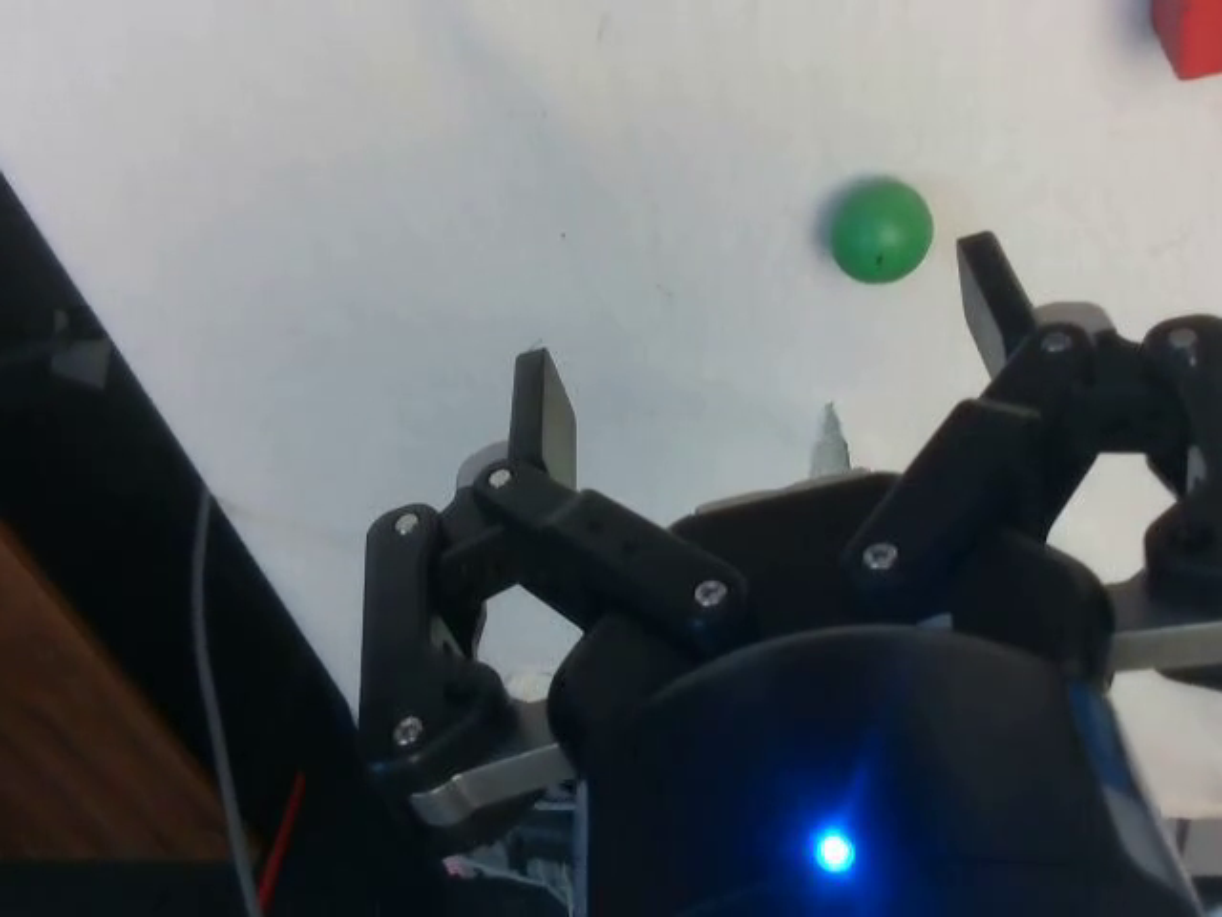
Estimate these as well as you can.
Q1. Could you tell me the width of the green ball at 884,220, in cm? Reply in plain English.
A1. The green ball at 884,220 is approximately 4.1 centimeters in width.

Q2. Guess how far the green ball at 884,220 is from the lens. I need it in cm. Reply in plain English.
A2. Measured from the camera, the green ball at 884,220 is 48.4 centimeters away.

